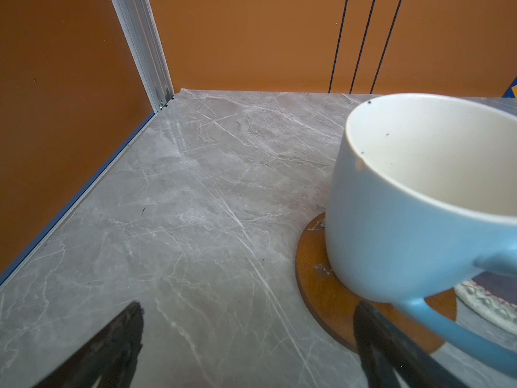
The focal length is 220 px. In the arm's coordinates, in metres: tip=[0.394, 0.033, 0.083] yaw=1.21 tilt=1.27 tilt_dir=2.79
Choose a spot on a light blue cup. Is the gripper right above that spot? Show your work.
Light blue cup: pixel (416, 201)
Spot straight below the gripper: (252, 355)
Error right in the image ≈ 0.060 m
Error up in the image ≈ 0.018 m
Image right, in the arm's axes = (cos(yaw), sin(yaw)) = (cos(1.21), sin(1.21)) = (0.353, 0.936)
Image up, in the arm's axes = (-sin(yaw), cos(yaw)) = (-0.936, 0.353)
Move = error right × image right + error up × image up = 0.060 × (0.353, 0.936) + 0.018 × (-0.936, 0.353) = (0.004, 0.063) m
Target = tip + move = (0.394, 0.033) + (0.004, 0.063) = (0.398, 0.096) m
Length of the move = √(0.004² + 0.063²) = 0.063 m
Lined up (within 0.02 m)? 0.063 ≥ 0.02, so no
